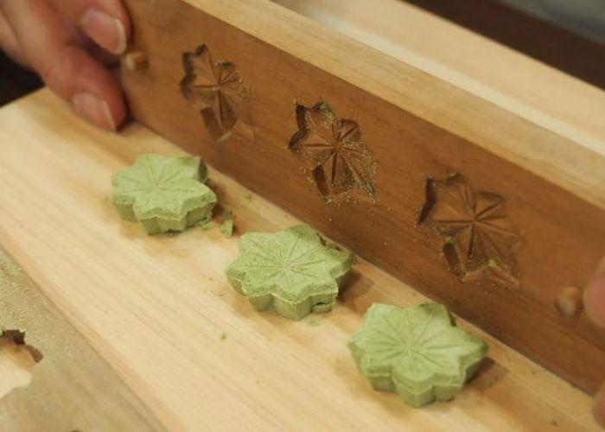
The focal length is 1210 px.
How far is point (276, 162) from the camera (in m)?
0.362
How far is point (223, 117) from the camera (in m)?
0.370
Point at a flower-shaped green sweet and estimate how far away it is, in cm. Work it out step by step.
Position in the image: (416, 352)
Edges: (352, 338), (478, 365)
Span in the image = sqrt((478 - 352)^2 + (365 - 338)^2) = 129 px
Actual span ≈ 3.4 cm
Depth = focal length * actual span / span in the image = 1210 * 3.4 / 129 = 31.9 cm
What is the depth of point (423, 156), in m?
0.317
